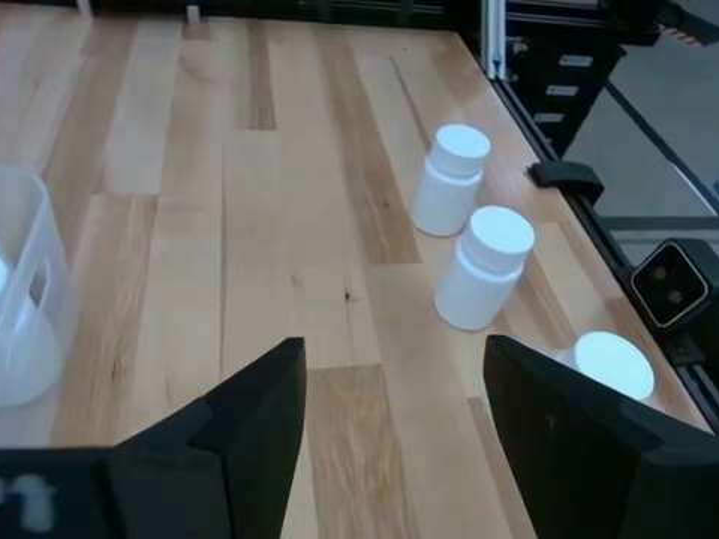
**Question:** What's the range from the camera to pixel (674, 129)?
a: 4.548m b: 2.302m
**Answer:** b: 2.302m

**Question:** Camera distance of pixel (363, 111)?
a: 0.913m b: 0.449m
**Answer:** b: 0.449m

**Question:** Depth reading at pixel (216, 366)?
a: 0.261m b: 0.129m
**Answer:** a: 0.261m

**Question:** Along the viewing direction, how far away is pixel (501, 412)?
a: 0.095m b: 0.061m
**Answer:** a: 0.095m

